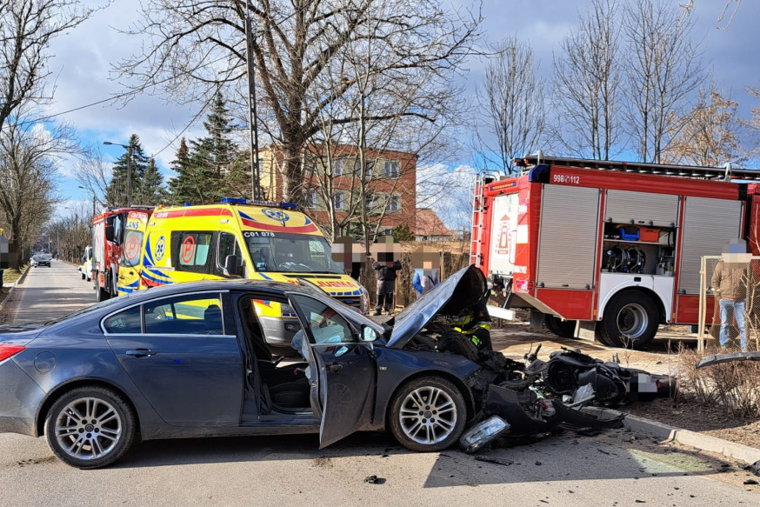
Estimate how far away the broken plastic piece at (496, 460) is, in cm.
535.2
